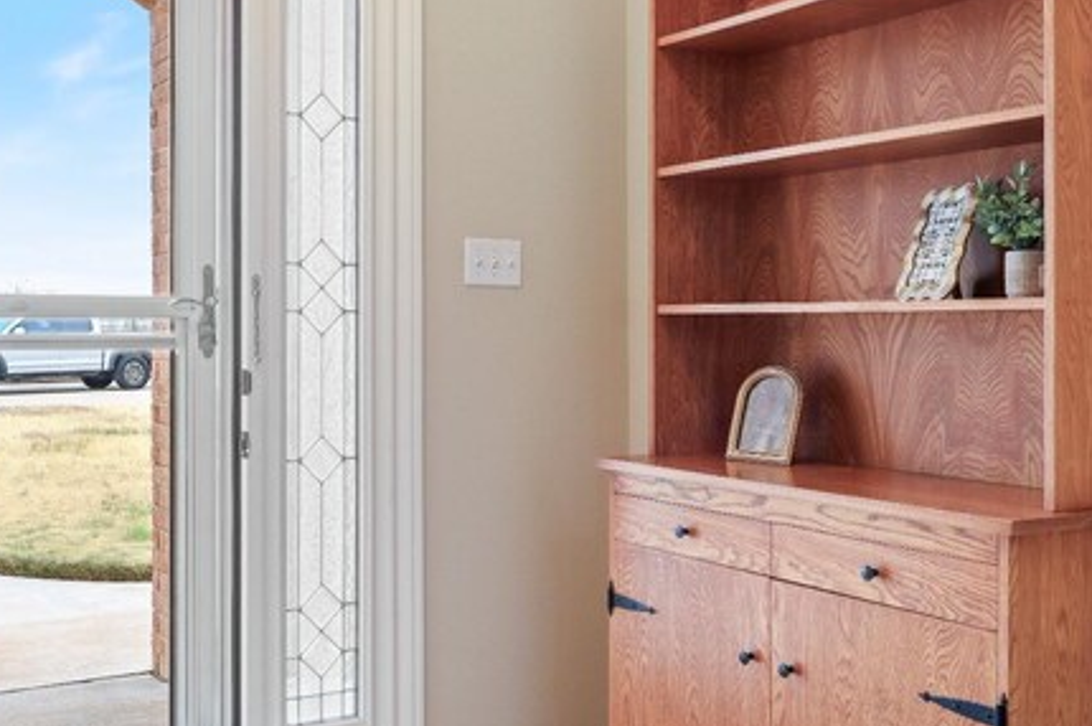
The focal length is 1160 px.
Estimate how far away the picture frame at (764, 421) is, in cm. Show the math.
Endpoints: (774, 366), (758, 462)
Actual span ≈ 20.7 cm
Apparent span = √((774 - 758)² + (462 - 366)²) = 97 px
Distance = focal length · actual span / apparent span = 1160 · 20.7 / 97 = 247.5 cm
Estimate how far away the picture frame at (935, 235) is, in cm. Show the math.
Endpoints: (958, 185), (922, 302)
Actual span ≈ 22.6 cm
Apparent span = √((958 - 922)² + (302 - 185)²) = 122 px
Distance = focal length · actual span / apparent span = 1160 · 22.6 / 122 = 214.9 cm
